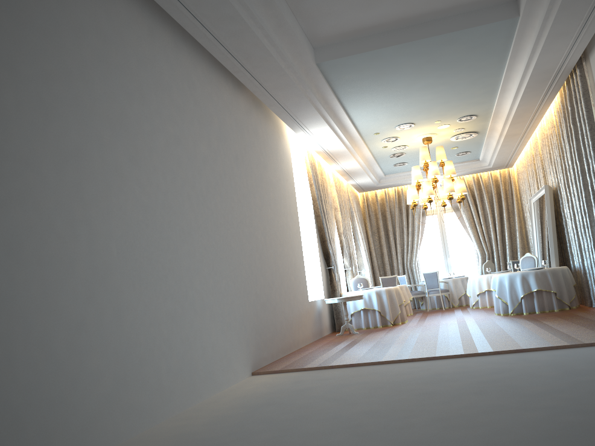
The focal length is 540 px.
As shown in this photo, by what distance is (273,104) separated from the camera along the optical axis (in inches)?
347

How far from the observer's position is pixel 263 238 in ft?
27.3

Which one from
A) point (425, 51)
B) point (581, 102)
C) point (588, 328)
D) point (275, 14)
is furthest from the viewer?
point (581, 102)

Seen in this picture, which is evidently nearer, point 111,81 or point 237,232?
point 111,81

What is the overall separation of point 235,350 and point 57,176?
3442mm

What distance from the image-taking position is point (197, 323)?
575cm

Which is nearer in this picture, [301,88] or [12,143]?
[12,143]

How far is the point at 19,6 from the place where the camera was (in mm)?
3848

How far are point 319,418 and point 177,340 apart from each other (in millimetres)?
1779

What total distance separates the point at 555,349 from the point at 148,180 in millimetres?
4857

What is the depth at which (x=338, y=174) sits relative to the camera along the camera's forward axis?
15.3 m

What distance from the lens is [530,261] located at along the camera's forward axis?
1216 cm

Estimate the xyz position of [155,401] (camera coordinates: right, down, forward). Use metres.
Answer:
(-1.26, 1.58, 4.76)

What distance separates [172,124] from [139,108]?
66 cm

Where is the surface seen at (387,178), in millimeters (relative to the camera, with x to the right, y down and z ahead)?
(2904, -1418, 17199)

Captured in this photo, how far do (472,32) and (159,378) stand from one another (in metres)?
6.23

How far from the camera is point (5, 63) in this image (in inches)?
143

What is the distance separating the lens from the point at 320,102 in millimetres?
9213

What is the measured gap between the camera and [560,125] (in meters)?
10.6

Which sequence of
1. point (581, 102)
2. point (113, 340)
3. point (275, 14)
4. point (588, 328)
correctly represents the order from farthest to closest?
point (581, 102) > point (588, 328) > point (275, 14) > point (113, 340)

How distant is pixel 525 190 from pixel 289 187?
349 inches

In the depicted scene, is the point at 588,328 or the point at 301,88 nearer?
the point at 588,328

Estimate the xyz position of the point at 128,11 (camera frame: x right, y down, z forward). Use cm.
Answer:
(-168, -211, 535)
